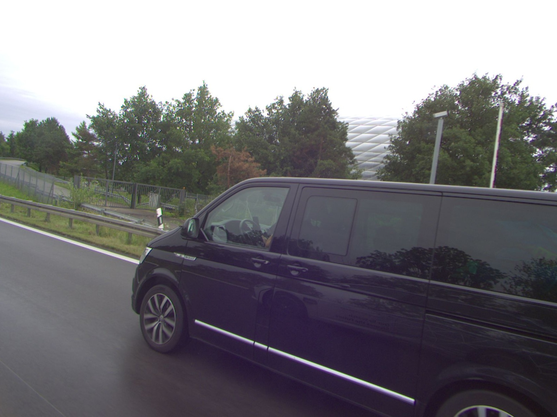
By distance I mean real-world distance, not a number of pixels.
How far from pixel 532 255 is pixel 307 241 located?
2022 millimetres

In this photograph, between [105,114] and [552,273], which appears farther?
[105,114]

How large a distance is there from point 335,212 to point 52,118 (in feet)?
299

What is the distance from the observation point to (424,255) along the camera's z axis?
88.4 inches

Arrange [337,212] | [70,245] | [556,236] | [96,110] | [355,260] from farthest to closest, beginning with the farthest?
[96,110], [70,245], [337,212], [355,260], [556,236]

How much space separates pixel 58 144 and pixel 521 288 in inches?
2906

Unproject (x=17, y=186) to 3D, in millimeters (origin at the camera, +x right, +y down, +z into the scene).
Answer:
(-22450, -1782, 30657)

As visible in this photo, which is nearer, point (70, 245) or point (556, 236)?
point (556, 236)

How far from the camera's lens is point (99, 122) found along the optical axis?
39.4m

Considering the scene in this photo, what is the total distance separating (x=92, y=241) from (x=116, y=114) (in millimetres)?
36140

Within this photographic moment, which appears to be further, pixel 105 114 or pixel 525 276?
pixel 105 114

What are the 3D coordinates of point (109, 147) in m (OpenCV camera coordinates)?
(-19.48, -6.76, 40.91)

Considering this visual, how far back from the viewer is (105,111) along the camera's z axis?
45.9 metres

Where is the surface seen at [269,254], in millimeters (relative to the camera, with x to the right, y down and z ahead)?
(-73, 374, 2862)

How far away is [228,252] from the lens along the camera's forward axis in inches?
124

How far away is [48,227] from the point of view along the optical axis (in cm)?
1336

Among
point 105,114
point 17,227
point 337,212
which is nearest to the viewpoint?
point 337,212

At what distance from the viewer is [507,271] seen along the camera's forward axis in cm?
187

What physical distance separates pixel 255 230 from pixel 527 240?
1921 millimetres

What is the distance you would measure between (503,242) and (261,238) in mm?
1863

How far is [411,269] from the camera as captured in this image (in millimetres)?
2236

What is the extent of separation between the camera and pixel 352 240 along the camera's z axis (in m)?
2.55

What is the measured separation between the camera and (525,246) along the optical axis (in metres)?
2.01
